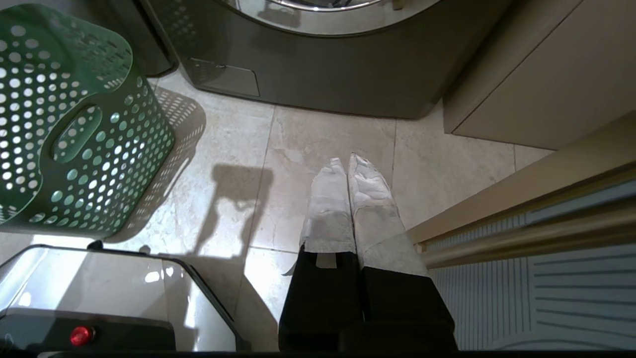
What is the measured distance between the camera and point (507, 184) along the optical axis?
0.364 meters

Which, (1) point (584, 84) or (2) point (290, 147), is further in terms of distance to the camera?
(2) point (290, 147)

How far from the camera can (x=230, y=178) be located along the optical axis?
0.802 meters

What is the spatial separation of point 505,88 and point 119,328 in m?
0.800

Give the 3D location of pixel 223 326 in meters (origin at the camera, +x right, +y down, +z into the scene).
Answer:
(-0.143, 0.216, 0.477)

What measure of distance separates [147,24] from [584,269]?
881mm

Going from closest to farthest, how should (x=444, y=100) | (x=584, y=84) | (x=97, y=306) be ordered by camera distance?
(x=97, y=306) → (x=584, y=84) → (x=444, y=100)

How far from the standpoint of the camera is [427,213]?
0.792 metres

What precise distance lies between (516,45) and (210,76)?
65.2 cm

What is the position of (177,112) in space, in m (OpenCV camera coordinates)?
(-0.378, -0.182, 0.849)

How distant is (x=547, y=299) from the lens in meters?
0.308

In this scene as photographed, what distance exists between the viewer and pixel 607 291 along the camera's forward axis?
0.248 m

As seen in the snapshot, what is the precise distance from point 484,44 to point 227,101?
62.9 centimetres

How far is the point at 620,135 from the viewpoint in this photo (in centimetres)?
23.2

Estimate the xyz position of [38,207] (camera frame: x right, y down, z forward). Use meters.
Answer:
(-0.425, 0.039, 0.482)

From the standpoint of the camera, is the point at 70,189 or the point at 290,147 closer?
the point at 70,189

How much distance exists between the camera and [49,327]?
46.8cm

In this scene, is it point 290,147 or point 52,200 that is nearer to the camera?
point 52,200

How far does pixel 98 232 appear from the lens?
0.663 metres

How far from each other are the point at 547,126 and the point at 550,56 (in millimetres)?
253

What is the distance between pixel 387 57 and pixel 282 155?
35.1 cm

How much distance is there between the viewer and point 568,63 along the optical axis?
55.0 centimetres

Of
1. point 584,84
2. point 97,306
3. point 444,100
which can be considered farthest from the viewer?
point 444,100
